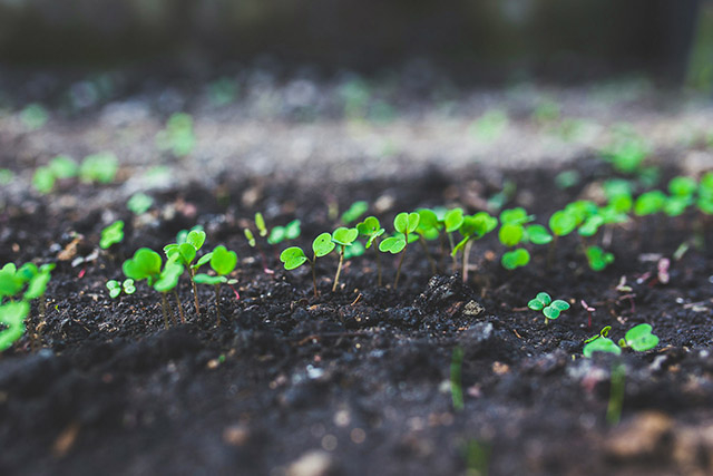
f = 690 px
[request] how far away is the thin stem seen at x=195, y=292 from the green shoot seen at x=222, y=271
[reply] 1.8 centimetres
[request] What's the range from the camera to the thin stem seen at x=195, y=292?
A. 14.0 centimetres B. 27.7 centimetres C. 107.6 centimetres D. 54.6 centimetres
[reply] B
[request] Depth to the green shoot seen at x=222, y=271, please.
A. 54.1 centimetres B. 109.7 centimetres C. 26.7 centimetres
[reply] C
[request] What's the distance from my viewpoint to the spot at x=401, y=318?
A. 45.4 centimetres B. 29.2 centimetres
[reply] B
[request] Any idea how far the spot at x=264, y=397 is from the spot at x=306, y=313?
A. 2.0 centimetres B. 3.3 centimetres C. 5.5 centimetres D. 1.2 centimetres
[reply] C
